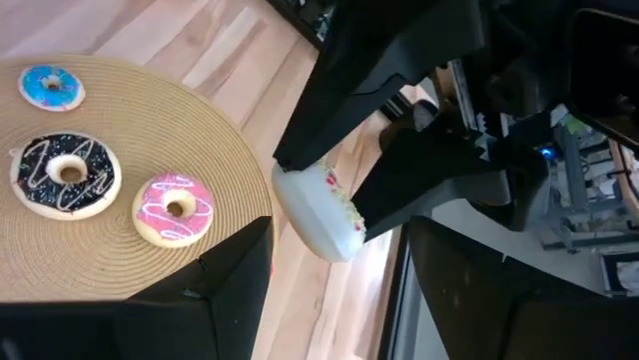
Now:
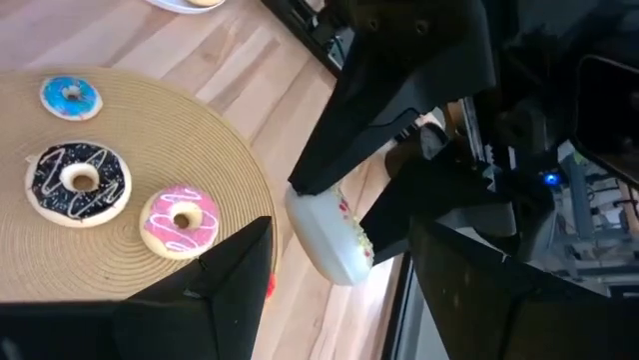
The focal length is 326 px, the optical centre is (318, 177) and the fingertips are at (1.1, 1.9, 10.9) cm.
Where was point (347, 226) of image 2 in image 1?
[336, 200]
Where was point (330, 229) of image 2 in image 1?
[319, 205]
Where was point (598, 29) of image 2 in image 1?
out of view
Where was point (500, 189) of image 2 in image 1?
[493, 158]
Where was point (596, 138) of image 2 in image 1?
[591, 98]
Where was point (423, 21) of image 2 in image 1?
out of view
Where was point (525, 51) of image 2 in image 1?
[515, 8]
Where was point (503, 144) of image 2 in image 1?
[495, 111]
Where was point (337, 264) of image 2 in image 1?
[329, 241]
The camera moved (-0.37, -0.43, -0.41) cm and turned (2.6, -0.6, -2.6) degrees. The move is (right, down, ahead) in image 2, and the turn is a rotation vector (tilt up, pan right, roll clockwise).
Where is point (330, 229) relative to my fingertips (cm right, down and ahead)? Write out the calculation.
Same point in image 1: (319, 205)
Lens distortion: small
With the camera's turn undone = (319, 205) rotated by (-2.6, 0.6, 2.6) degrees = (321, 220)
Parallax in x = 321 - 330 = -9 px, too small to triangulate
Estimated depth ≈ 11.1 cm
Right of the camera = (x - centre x) · depth / focal length = (330 - 318) · 11.1 / 326 = 0.4 cm
Down from the camera = (y - centre y) · depth / focal length = (229 - 177) · 11.1 / 326 = 1.8 cm
Offset = (right, down, depth) - fingertips = (0.4, 1.8, 11.1) - (1.1, 1.9, 10.9) = (-0.7, -0.1, 0.2) cm
Between the fingers? yes
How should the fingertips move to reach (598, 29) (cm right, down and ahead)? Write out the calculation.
Same point in image 1: out of view, so can't triangulate
Estimated depth ≈ 11.4 cm
Right of the camera ≈ 10.0 cm
Down from the camera ≈ -5.3 cm
Offset = (right, down, depth) - fingertips = (10.0, -5.3, 11.4) - (1.1, 1.9, 10.9) = (8.9, -7.2, 0.5) cm
Between the fingers? no
